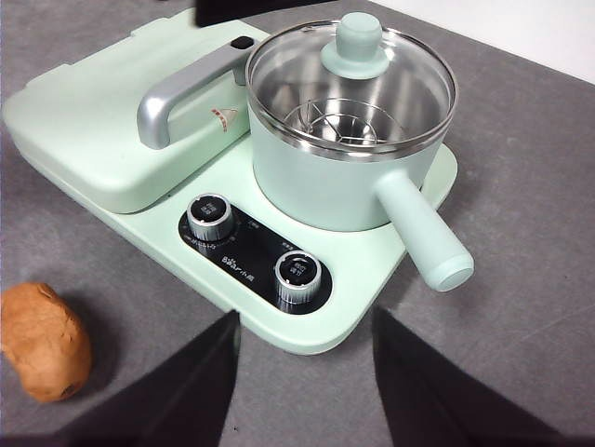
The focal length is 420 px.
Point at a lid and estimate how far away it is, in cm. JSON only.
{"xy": [366, 74], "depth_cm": 28.6}
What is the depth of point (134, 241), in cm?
33.9
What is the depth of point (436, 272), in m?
0.254
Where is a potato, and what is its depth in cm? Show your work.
Pixel: (46, 345)
Endpoints: (13, 286), (74, 393)
Apparent span = √((74 − 13)² + (393 − 286)²) = 123 px
Real span ≈ 9.0 cm
Distance = focal length × real span ÷ apparent span = 420 × 9.0 ÷ 123 = 30.7 cm
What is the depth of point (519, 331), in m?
0.355
